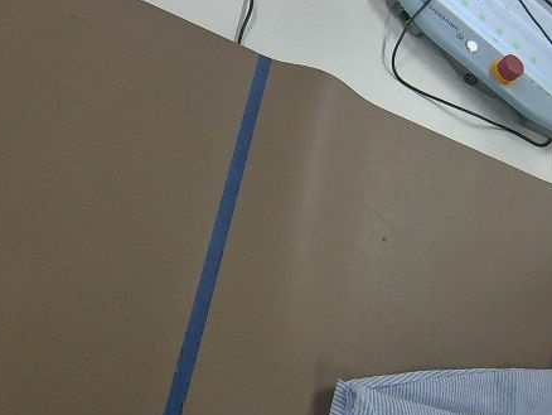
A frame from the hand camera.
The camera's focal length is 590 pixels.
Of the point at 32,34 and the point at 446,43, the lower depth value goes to the point at 32,34.
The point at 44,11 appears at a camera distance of 39.2 cm.
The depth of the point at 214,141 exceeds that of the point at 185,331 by 5.7 cm.
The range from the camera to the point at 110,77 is 39.1 cm.
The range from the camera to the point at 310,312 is 38.3 cm.
